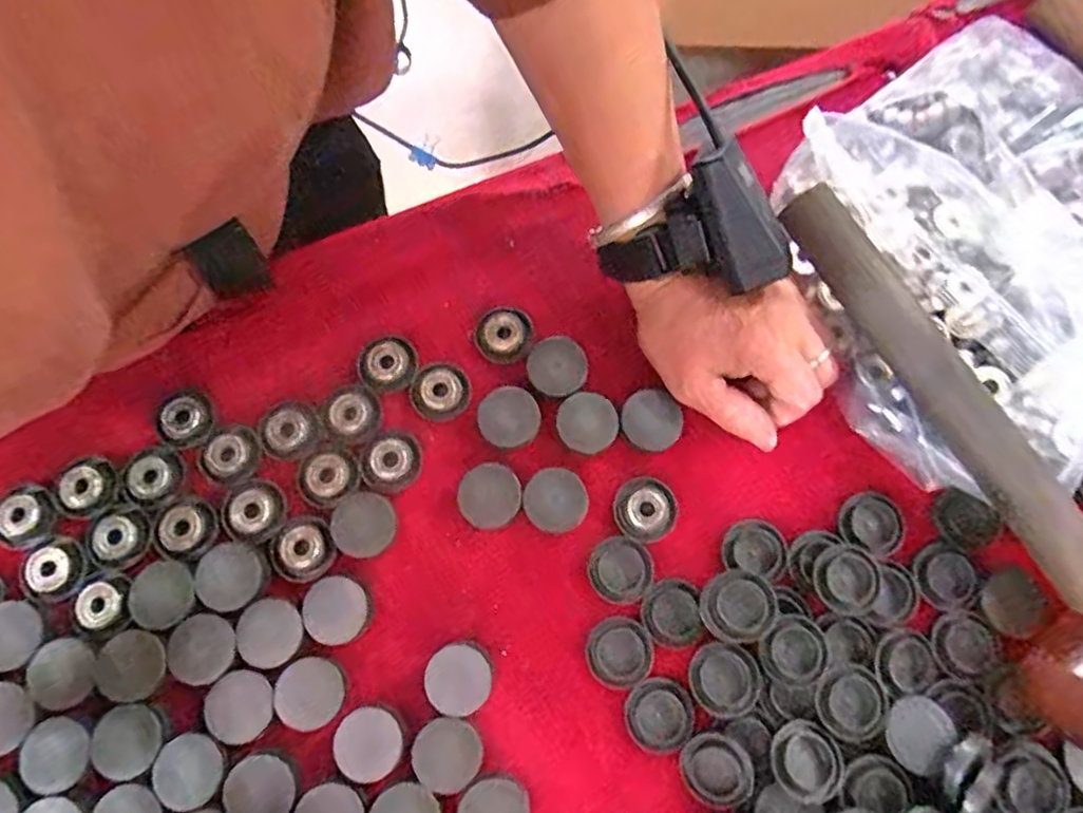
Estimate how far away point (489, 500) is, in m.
0.35
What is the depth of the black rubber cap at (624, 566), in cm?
34.3
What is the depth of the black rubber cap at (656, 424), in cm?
35.6
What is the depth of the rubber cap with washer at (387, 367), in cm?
37.0
